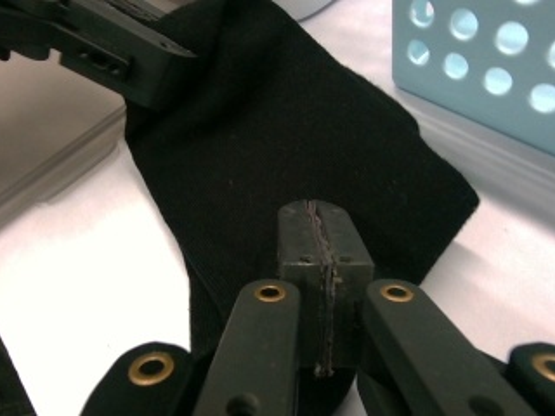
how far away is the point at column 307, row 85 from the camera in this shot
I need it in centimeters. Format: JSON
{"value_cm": 13.7}
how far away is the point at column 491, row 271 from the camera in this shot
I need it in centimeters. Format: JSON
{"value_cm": 11.0}
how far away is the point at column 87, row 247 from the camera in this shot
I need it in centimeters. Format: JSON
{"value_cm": 14.5}
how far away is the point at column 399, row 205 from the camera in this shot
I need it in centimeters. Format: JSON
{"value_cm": 10.5}
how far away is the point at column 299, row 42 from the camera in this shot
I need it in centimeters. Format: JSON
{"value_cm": 13.9}
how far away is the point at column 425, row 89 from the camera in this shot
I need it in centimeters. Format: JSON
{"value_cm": 14.7}
